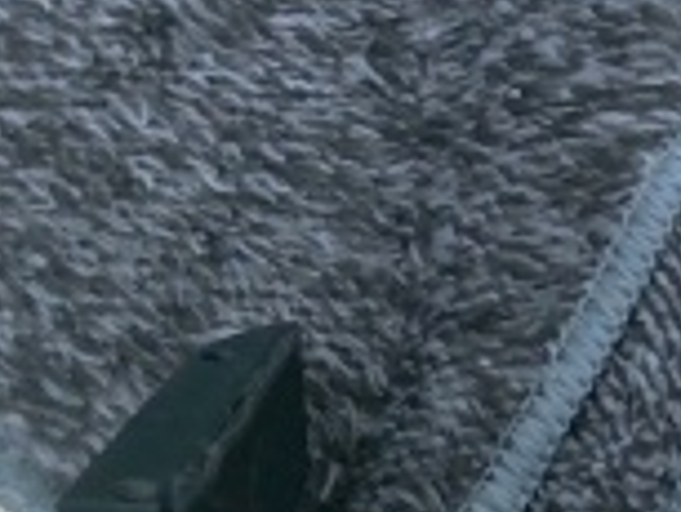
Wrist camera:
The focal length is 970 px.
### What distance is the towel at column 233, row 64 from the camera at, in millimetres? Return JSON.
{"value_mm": 116}

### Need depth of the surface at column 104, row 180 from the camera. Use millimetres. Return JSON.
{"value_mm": 111}

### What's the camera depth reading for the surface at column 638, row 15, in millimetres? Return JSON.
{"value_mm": 101}

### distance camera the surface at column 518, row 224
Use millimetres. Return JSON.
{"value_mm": 97}

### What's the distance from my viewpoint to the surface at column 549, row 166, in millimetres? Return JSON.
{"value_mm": 98}

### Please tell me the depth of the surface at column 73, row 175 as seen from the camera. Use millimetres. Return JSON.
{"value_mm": 112}

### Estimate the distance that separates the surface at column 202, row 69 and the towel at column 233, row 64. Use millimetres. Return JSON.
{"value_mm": 4}

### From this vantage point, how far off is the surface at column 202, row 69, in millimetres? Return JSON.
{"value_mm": 116}

